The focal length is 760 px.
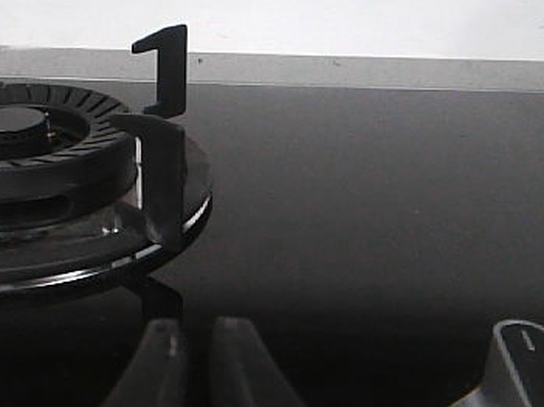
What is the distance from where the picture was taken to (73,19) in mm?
569

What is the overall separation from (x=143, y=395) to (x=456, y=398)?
16.2 cm

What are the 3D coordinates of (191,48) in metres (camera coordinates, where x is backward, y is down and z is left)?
(-0.586, -0.121, 0.062)

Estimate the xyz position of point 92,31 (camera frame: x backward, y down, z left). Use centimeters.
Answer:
(-57.5, -13.3, 13.9)

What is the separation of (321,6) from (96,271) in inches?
14.32

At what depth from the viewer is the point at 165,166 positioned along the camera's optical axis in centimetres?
26.7

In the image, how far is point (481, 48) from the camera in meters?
0.603

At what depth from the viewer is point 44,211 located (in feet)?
0.955

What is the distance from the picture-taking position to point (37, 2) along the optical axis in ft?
1.844

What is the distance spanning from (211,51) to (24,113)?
0.275m

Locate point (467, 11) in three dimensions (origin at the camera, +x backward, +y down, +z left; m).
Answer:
(-0.588, -0.146, -0.147)

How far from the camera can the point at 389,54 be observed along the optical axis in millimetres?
600

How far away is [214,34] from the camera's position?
1.910 ft

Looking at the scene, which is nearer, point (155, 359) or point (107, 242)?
point (155, 359)

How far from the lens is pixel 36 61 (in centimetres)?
54.7

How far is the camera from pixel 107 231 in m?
0.292

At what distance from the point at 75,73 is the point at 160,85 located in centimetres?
15.4

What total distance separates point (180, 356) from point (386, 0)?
0.520m

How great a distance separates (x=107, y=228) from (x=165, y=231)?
0.086 ft
